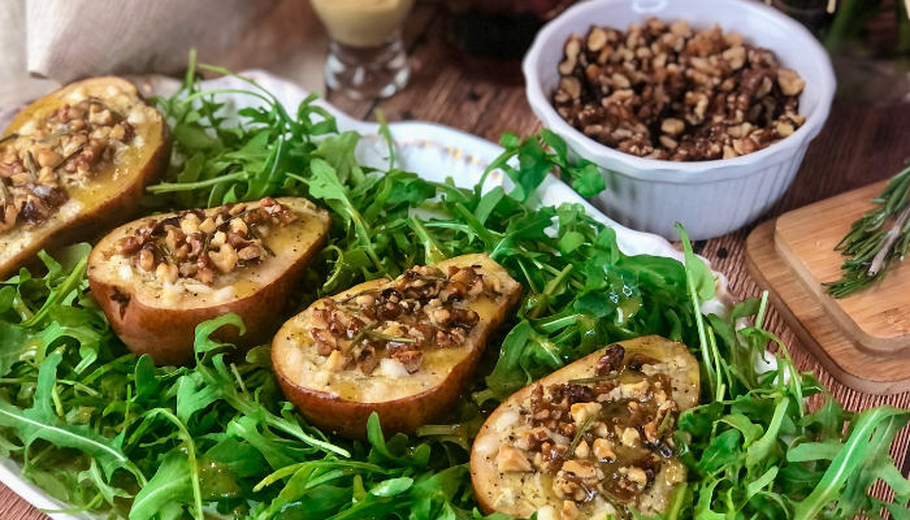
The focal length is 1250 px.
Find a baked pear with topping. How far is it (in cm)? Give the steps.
Position in the image: (394, 346)
Edges: (285, 395), (519, 286)
Apparent size = √((519 - 285)² + (395 - 286)²) = 258 px
Physical size ≈ 7.6 cm
Depth = focal length × physical size / apparent size = 1250 × 7.6 / 258 = 36.8 cm
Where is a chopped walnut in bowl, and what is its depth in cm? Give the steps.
Position in the image: (677, 91)
Edges: (560, 81), (797, 104)
Apparent size = √((797 - 560)² + (104 - 81)²) = 238 px
Physical size ≈ 8.6 cm
Depth = focal length × physical size / apparent size = 1250 × 8.6 / 238 = 45.2 cm
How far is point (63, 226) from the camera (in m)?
0.41
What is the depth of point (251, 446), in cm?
35.9
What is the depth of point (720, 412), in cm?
35.4
